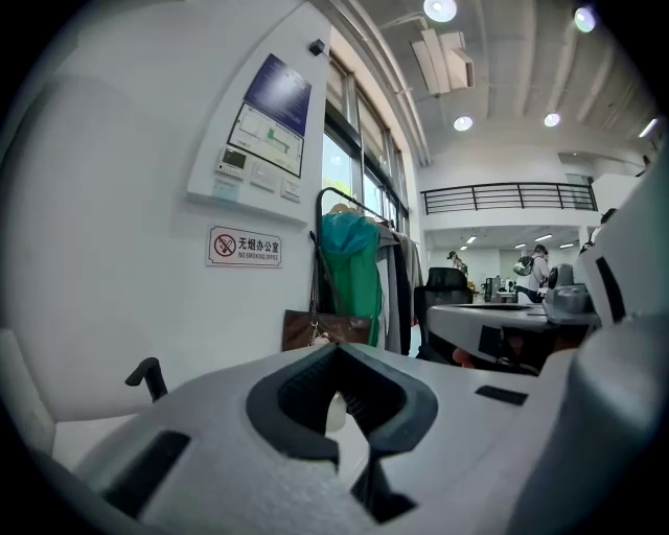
the point at [391, 137] distance to camera: 345 centimetres.
the point at [295, 362] z distance from camera: 6 centimetres.
camera range to the green garment: 71 centimetres.
